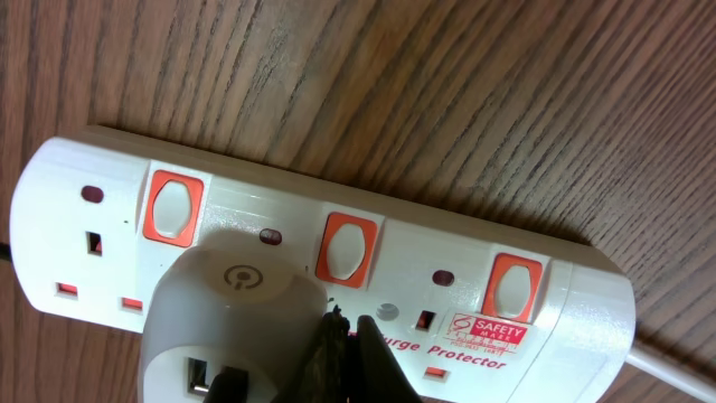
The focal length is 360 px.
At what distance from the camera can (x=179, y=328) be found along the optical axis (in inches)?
3.33

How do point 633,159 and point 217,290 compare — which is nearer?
point 217,290

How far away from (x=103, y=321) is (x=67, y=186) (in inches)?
2.00

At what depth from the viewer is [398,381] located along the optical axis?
0.061 m

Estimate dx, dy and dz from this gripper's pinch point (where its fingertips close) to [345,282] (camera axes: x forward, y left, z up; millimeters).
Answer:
(19, 3, 9)

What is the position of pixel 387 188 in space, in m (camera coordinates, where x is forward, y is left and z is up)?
(0.127, -0.011, 0.004)

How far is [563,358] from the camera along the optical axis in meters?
0.122

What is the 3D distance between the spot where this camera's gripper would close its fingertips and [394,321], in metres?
0.028

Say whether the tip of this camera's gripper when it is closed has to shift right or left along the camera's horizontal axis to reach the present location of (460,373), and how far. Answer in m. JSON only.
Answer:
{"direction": "right", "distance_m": 0.038}

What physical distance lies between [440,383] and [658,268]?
9.3 centimetres

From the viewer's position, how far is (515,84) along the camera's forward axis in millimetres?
112

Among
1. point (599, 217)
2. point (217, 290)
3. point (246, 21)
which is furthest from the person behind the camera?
point (599, 217)

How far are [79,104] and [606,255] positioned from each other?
0.195 metres

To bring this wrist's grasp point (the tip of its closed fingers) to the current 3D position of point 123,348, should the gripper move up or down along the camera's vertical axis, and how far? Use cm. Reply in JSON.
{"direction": "down", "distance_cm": 3.4}

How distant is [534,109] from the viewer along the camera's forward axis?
115 millimetres

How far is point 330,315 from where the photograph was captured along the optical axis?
0.091m

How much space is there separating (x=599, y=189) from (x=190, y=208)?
135 mm

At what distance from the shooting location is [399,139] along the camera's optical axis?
0.395 ft

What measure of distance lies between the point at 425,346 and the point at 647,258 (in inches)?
3.57

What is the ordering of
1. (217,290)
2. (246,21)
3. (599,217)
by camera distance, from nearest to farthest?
1. (217,290)
2. (246,21)
3. (599,217)

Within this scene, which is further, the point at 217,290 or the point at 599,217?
the point at 599,217

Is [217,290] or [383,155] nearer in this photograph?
[217,290]

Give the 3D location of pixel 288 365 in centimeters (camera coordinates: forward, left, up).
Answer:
(8.6, 1.6, -3.9)

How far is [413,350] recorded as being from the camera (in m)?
0.124

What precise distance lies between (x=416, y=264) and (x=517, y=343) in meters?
0.045

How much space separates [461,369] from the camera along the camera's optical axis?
0.417ft

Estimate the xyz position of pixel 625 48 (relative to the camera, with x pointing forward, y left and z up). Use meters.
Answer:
(0.107, -0.081, 0.045)
